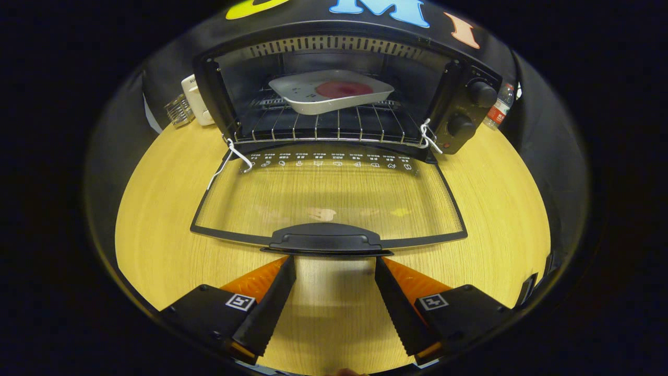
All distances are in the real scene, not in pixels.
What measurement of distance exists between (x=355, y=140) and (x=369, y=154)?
3.9cm

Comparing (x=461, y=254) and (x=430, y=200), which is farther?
(x=430, y=200)

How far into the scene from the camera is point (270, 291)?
80mm

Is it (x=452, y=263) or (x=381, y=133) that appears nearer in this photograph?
(x=452, y=263)

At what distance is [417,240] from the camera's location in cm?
12.0

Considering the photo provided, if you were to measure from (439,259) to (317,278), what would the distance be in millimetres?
125

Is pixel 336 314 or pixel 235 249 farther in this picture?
pixel 235 249

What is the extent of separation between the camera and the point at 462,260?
0.444 feet

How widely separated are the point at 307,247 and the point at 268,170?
0.133 m

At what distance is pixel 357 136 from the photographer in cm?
18.9

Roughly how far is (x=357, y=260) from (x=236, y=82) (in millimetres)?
272

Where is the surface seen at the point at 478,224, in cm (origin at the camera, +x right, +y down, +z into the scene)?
(19.0, 5.3, 16.4)

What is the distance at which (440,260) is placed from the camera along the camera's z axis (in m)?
0.138

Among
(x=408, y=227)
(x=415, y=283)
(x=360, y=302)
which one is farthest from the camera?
(x=408, y=227)

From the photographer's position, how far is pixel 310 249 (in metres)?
0.109

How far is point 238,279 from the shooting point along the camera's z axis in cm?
8.6

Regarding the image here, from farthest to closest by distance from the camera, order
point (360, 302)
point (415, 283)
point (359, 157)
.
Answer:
point (359, 157), point (360, 302), point (415, 283)

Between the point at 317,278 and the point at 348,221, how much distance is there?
71 millimetres

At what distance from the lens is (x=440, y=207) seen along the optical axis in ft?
0.593

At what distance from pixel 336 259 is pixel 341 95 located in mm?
222

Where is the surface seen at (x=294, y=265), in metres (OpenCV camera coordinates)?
(-0.040, 0.078, 0.135)

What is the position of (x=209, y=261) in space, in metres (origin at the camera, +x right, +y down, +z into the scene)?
(-0.140, 0.089, 0.123)

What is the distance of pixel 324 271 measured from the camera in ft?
0.437
